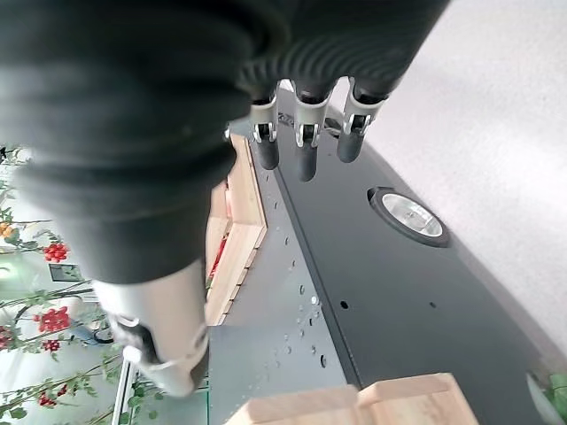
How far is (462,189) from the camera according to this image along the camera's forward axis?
639 millimetres

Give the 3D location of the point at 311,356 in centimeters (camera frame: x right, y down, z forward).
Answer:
(4.7, 14.7, 31.7)

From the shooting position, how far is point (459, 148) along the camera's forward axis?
66.1 centimetres

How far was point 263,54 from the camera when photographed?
0.211ft

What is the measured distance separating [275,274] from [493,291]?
0.436 meters

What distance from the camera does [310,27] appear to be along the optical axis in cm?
6.2

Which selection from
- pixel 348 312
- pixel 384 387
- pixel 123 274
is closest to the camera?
pixel 123 274

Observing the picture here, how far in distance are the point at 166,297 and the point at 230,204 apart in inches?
18.57

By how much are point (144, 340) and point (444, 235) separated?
2.255 feet

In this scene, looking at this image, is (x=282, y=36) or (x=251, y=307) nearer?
(x=282, y=36)

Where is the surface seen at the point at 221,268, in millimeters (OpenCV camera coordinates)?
(-101, 89, 584)

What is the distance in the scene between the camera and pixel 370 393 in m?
0.140

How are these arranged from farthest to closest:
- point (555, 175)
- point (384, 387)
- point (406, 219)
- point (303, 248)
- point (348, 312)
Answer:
point (406, 219), point (555, 175), point (303, 248), point (348, 312), point (384, 387)

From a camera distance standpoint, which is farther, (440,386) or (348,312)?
(348,312)

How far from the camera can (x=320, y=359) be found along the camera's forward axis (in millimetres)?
300

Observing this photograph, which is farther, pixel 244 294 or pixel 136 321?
pixel 244 294

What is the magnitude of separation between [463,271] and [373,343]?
0.330 m

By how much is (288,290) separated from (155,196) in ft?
1.187

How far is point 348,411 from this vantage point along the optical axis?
0.128 meters

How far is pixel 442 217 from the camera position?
0.678 m

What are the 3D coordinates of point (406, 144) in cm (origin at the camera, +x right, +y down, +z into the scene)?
(40.2, -24.0, 82.8)

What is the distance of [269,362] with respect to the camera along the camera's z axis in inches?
16.55

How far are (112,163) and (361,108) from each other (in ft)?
0.397
